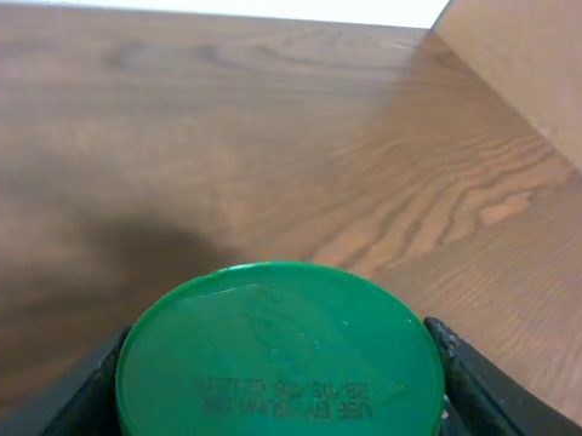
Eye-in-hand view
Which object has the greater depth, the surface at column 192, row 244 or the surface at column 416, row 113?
It would be the surface at column 416, row 113.
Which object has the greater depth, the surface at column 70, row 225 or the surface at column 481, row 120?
It would be the surface at column 481, row 120.
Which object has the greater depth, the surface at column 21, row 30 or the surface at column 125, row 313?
It would be the surface at column 21, row 30.
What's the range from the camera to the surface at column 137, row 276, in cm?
Approximately 23.3 centimetres.
